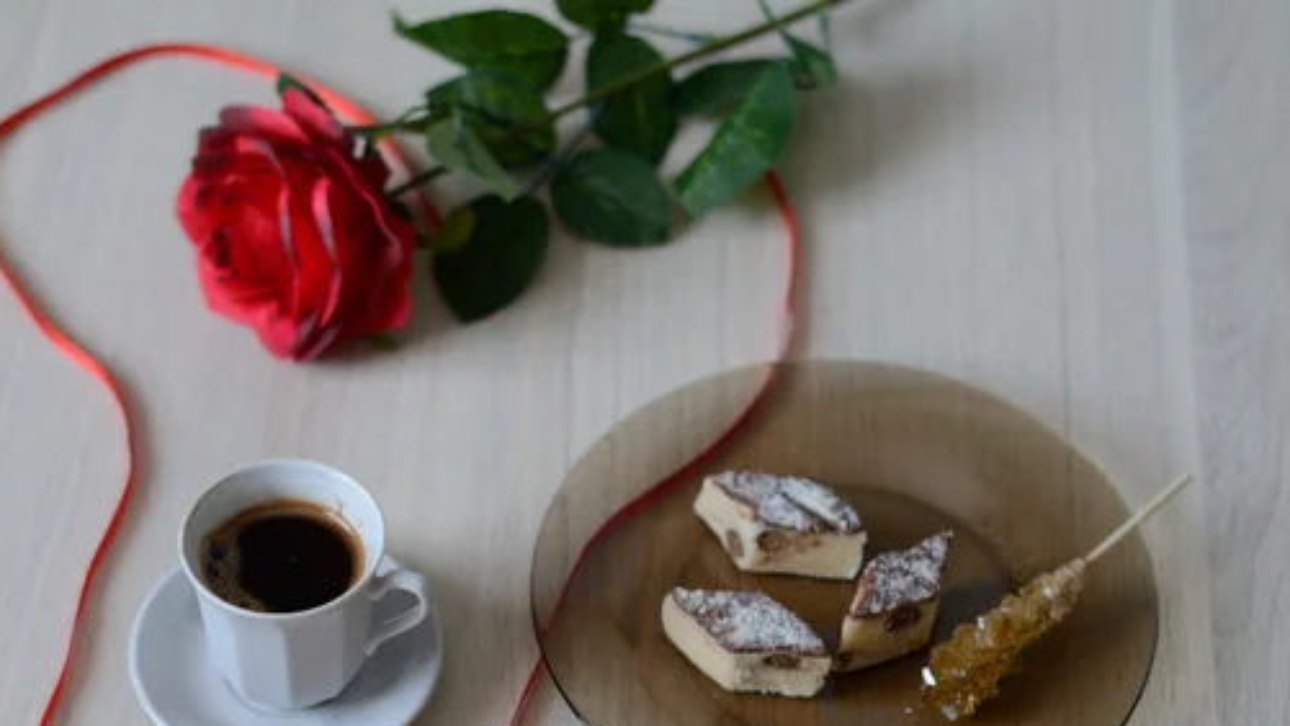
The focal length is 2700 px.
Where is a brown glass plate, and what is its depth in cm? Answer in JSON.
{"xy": [874, 709], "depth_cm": 99.0}
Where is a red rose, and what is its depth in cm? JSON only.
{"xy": [297, 227], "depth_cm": 106.8}
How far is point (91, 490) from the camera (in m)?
1.060
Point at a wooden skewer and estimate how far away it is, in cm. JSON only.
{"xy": [1136, 518], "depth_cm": 100.3}
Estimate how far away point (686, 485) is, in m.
1.052
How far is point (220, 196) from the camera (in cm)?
108.6
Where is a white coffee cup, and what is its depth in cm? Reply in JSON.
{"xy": [312, 632], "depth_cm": 94.5}
